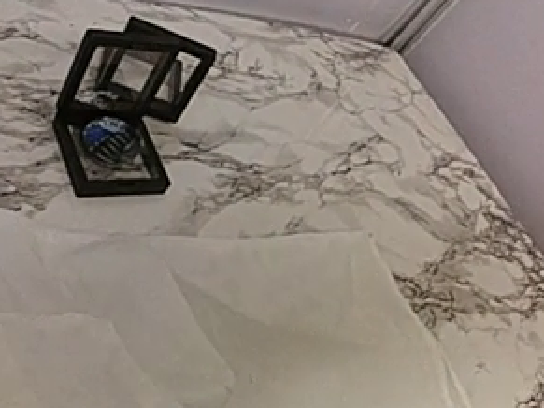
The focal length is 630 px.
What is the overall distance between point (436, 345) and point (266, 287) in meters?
0.15

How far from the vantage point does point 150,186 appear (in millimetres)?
433

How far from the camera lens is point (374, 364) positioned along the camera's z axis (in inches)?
17.07

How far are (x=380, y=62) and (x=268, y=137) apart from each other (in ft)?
1.02

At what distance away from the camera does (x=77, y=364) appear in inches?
11.95

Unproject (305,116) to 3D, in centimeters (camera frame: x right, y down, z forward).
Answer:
(3.2, -8.5, 61.5)

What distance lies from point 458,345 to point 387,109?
0.32m

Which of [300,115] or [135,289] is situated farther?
[300,115]

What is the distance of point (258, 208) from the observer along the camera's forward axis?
487 mm

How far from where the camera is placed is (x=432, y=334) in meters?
0.50

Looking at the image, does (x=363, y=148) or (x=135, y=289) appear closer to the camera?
(x=135, y=289)

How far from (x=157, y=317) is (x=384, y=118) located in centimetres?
42.7

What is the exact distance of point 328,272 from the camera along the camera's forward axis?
1.565 feet

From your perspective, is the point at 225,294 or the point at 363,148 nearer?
the point at 225,294

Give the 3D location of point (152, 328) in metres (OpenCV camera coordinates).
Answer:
(-0.069, 0.070, 0.353)

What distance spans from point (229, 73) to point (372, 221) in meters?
0.19

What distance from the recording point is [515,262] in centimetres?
66.0

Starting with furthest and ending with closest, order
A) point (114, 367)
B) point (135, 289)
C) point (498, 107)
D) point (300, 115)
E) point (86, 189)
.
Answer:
point (498, 107), point (300, 115), point (86, 189), point (135, 289), point (114, 367)

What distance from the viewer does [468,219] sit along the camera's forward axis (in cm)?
66.0

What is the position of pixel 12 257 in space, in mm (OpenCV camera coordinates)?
(-141, 25, 323)

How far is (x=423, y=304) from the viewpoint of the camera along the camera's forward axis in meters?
0.52

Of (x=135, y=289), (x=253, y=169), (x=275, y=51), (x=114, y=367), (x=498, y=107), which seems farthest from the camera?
(x=498, y=107)

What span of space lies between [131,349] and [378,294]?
22.0cm
